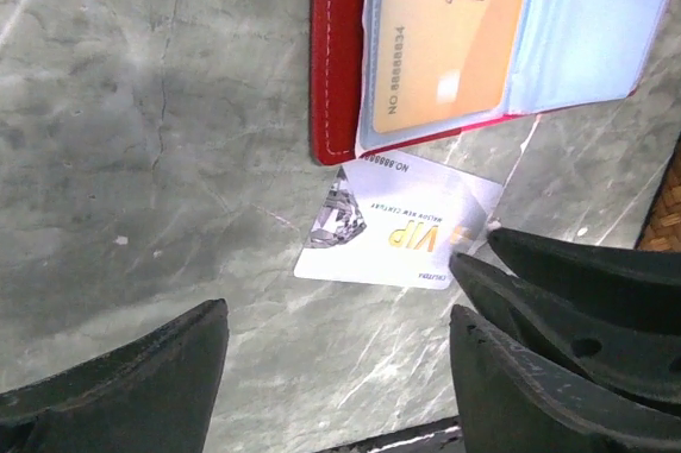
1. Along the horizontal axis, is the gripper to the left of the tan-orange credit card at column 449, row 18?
Yes
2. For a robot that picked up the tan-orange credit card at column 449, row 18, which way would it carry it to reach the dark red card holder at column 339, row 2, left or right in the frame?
left
